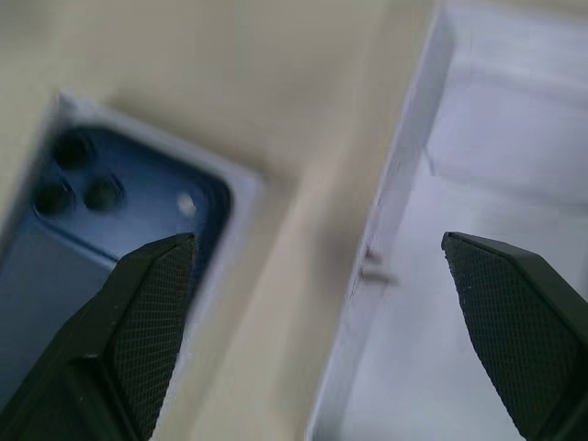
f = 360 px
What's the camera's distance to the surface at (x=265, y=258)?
0.143 meters
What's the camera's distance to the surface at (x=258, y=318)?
0.144 meters
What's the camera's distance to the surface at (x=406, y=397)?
0.134 meters
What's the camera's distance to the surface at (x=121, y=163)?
0.148 meters
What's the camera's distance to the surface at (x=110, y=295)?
0.066 meters
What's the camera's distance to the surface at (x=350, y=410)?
0.138 meters
